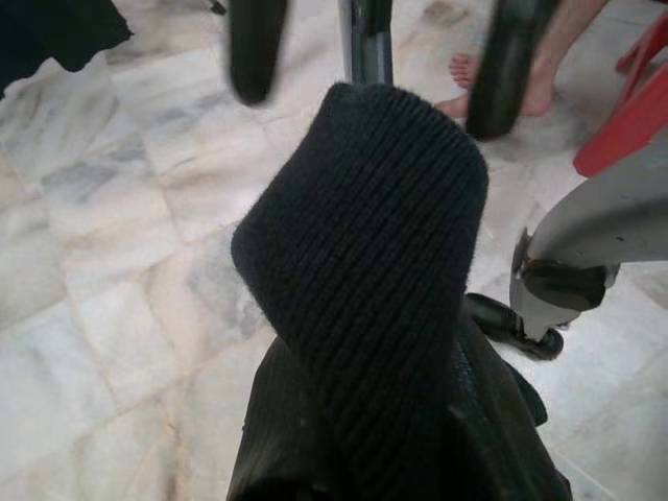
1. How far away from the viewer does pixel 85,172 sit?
99.8 cm.
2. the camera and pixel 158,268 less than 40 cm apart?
No.
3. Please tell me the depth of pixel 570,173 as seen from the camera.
88.2 cm.
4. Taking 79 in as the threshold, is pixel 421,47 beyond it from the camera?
No.
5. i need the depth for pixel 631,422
69.4 cm.
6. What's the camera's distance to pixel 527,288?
45.5 cm.
